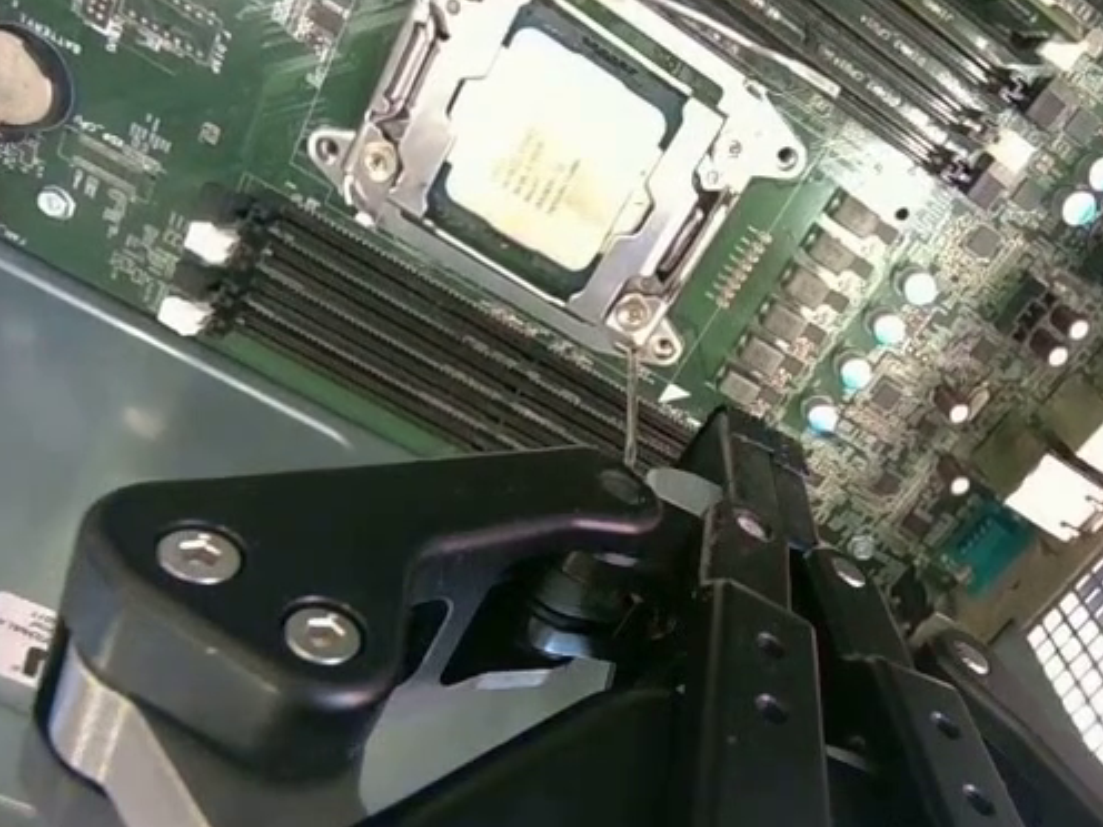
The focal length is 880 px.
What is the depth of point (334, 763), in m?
0.073
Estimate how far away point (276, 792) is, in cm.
7.0
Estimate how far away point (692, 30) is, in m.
0.198
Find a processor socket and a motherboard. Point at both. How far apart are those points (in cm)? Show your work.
Processor socket: pixel (532, 147), depth ~ 20.4 cm
Motherboard: pixel (852, 212), depth ~ 21.2 cm
Offset across the image ~ 7.7 cm
Depth offset = 21.2 - 20.4 = 0.8 cm
Straight-line distance = sqrt(offset across the image**2 + depth offset**2) = sqrt(7.7**2 + 0.8**2) = 7.7 cm
